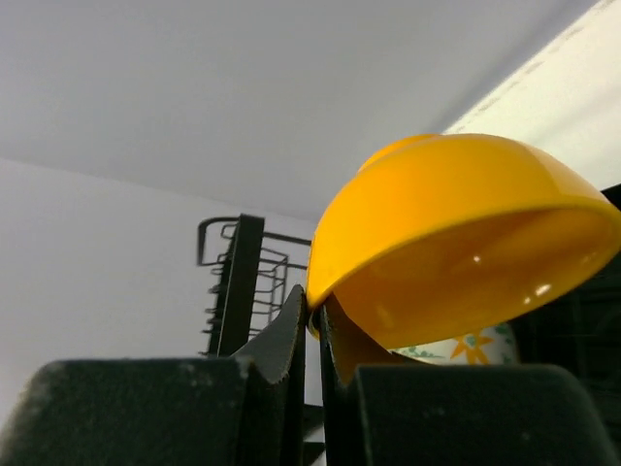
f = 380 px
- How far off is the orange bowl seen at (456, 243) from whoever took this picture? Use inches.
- Approx. 7.1in
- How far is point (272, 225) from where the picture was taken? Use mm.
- Approx. 911mm
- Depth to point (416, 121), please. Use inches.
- Approx. 22.1in
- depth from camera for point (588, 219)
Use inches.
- Approx. 5.2in
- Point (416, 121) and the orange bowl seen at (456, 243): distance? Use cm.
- Approx. 42.7cm
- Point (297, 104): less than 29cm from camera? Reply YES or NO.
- NO
